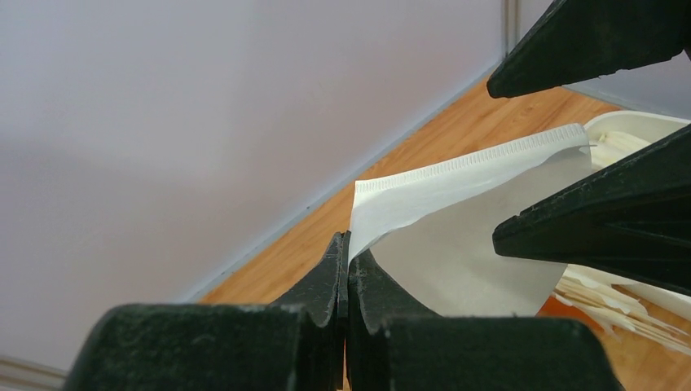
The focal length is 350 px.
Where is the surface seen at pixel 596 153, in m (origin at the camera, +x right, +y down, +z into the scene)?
(0.369, -0.069, 0.528)

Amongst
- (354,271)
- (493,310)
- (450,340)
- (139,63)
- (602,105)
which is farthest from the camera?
(602,105)

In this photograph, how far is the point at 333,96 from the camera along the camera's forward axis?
67.3 cm

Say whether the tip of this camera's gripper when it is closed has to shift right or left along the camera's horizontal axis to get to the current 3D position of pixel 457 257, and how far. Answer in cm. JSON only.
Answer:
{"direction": "right", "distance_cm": 4.9}

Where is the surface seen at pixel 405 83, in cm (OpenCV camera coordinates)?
(11.5, -24.7, 75.4)

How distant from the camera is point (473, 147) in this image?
0.723 metres

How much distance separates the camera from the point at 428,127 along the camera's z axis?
2.638 ft

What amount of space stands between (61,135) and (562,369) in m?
0.614

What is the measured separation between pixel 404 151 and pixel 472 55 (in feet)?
0.940

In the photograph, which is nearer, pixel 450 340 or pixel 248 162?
pixel 450 340

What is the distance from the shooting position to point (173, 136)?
552 millimetres

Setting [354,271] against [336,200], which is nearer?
[354,271]

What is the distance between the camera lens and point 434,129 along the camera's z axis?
792 mm

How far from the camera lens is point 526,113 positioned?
28.89 inches

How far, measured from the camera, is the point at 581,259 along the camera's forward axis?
11.9 centimetres

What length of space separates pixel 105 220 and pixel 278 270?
0.303m

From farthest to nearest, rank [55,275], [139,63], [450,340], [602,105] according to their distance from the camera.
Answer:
1. [602,105]
2. [55,275]
3. [139,63]
4. [450,340]

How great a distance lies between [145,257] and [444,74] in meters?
0.723

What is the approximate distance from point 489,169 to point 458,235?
3.3cm

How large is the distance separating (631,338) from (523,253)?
1.507 feet

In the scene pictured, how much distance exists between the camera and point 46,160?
0.479 metres

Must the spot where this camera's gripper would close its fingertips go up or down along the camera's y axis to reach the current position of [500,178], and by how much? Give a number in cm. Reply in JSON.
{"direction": "up", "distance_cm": 2.6}

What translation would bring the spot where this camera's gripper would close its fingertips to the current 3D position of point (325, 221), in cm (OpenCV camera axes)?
(-5.3, 3.0, 57.9)

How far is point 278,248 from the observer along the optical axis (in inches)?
28.59

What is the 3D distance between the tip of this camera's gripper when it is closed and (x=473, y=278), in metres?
0.060

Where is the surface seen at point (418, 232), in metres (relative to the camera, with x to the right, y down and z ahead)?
(0.030, 0.015, 0.158)

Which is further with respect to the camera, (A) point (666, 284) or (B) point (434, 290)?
(B) point (434, 290)
